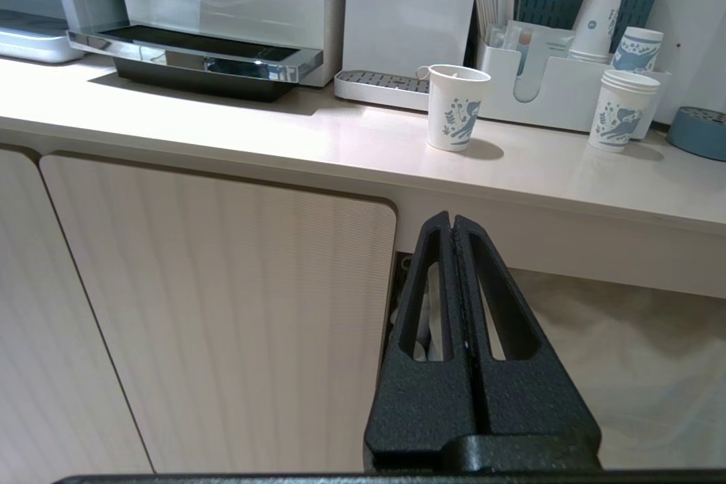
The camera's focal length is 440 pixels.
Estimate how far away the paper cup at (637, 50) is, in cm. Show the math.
Actual size ≈ 5.6 cm
Endpoints: (618, 44), (656, 56)
Size in pixels = √((656 − 618)² + (56 − 44)²) = 40 px
Distance from the camera = focal length × actual size / size in pixels = 440 × 5.6 / 40 = 61.6 cm
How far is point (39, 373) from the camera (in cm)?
69.0
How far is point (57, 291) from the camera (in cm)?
58.6
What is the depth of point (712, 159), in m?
0.669
